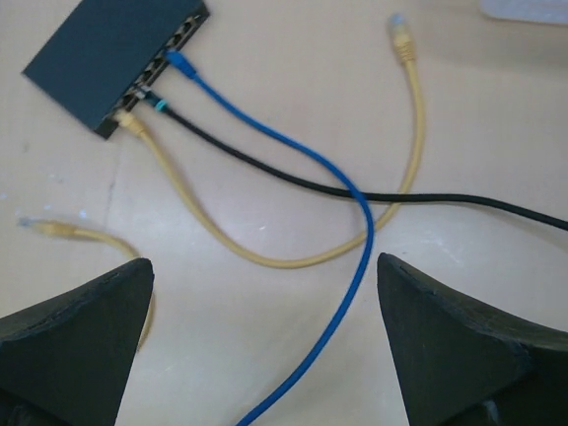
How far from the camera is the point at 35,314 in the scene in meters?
0.090

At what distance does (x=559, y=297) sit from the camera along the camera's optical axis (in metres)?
0.296

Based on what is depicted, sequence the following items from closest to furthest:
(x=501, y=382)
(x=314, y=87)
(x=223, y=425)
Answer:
(x=501, y=382) → (x=223, y=425) → (x=314, y=87)

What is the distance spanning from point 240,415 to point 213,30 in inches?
13.56

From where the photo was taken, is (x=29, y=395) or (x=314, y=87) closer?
(x=29, y=395)

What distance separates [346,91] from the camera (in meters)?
0.344

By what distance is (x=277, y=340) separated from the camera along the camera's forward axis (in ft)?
1.038

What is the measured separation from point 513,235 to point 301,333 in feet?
0.607

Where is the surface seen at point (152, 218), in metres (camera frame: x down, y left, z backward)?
(0.005, 0.117, -0.345)

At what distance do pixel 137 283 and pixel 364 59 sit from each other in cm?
29.3

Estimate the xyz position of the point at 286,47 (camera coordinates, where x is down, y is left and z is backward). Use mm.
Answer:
(-151, -2, -357)

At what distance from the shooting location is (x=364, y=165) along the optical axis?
0.331 metres

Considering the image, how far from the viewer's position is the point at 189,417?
0.315 metres

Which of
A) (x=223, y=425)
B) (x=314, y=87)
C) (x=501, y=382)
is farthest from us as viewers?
(x=314, y=87)

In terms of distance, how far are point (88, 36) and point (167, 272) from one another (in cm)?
23.1

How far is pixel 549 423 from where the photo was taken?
60 millimetres

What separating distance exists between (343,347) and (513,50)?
286 millimetres

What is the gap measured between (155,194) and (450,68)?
0.280 meters

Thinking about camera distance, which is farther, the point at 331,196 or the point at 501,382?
the point at 331,196

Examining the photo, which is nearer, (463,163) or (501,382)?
(501,382)

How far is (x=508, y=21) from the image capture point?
336 millimetres

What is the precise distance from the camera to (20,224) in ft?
1.179

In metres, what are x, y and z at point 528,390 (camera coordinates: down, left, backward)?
(0.028, -0.038, -0.061)
